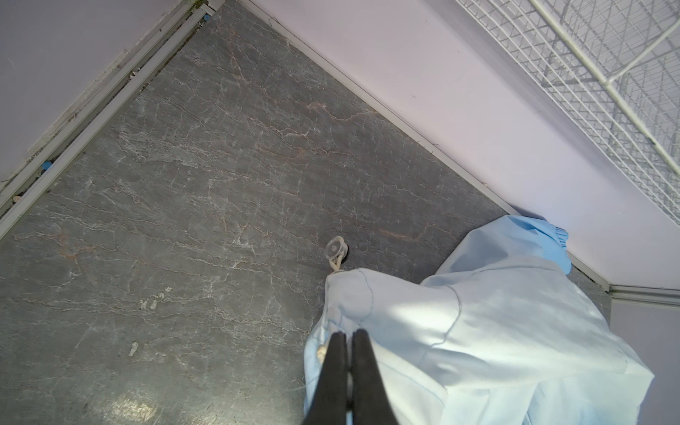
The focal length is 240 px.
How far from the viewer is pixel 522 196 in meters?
0.542

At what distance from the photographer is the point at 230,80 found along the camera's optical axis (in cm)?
38.1

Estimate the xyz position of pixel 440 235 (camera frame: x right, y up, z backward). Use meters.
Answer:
(0.198, -0.041, -0.476)

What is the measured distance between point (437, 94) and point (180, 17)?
430mm

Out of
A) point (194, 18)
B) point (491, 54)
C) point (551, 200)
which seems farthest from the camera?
point (551, 200)

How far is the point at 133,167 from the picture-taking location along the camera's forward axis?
32.2cm

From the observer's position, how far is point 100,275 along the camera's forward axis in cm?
29.6

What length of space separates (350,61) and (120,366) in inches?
20.79

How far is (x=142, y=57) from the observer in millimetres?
354

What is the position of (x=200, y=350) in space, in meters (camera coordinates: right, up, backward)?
(-0.179, -0.165, -0.318)

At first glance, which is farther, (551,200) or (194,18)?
(551,200)

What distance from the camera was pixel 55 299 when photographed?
280 mm

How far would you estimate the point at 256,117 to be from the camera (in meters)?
0.387

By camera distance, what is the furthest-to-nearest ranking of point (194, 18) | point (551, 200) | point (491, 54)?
point (551, 200) → point (194, 18) → point (491, 54)

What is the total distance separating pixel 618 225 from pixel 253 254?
0.715m

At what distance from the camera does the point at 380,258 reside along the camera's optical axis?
424 millimetres

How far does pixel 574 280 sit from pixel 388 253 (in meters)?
0.538

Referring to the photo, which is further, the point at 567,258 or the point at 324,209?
the point at 567,258

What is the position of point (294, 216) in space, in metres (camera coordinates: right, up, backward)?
(-0.071, -0.006, -0.384)

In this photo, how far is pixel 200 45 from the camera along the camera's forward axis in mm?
373

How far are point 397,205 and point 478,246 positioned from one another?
186 millimetres

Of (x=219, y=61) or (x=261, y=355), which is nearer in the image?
(x=261, y=355)

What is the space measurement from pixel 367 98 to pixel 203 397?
1.646 feet
